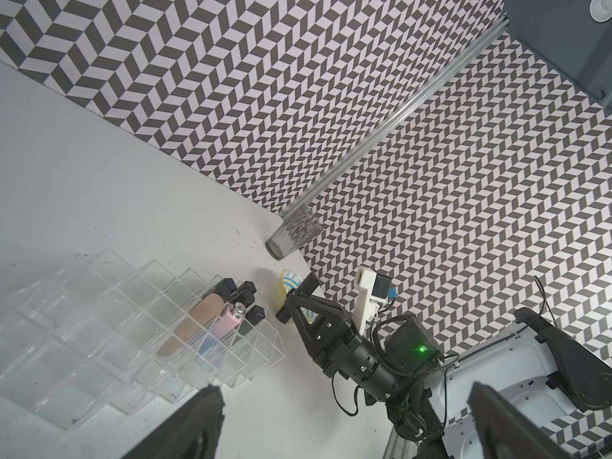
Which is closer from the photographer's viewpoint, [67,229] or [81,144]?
[67,229]

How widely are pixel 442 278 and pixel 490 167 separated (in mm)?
340

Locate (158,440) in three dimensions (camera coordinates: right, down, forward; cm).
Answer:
(-3.7, 5.0, 6.6)

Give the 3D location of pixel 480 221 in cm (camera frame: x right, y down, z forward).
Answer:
(51.5, -2.2, 70.5)

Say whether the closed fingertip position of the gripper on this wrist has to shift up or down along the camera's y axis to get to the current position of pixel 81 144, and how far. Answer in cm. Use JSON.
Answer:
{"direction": "up", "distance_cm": 16.9}

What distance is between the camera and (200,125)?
1.980 ft

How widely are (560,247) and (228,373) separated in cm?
82.7

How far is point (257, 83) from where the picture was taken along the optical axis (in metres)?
0.597

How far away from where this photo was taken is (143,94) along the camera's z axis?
1.690 feet

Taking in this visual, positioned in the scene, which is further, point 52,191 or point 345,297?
point 345,297

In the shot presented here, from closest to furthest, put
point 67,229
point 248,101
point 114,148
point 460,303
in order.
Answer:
point 67,229 → point 114,148 → point 248,101 → point 460,303

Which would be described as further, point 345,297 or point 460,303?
point 345,297

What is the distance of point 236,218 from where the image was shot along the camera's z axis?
679mm

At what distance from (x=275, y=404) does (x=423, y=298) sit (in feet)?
1.799

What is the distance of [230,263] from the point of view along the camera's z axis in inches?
20.49

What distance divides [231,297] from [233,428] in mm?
141

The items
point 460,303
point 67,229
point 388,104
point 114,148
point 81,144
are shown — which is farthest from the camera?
point 388,104

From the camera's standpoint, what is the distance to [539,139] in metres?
0.674

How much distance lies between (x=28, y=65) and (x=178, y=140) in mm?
215

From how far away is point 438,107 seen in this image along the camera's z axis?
82.3 centimetres

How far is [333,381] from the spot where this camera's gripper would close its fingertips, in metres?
0.519

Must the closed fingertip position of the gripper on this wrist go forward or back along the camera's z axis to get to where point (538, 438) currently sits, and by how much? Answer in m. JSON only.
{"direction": "back", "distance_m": 0.035}

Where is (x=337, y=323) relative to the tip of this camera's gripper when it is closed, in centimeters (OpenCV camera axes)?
(3.4, 6.4, 24.7)

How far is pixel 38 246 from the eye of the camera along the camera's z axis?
0.281 metres

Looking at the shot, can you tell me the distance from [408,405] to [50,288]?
42.2 centimetres

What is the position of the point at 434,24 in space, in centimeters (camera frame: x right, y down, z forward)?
(35.8, -52.6, 70.7)

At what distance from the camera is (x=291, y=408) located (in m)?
0.391
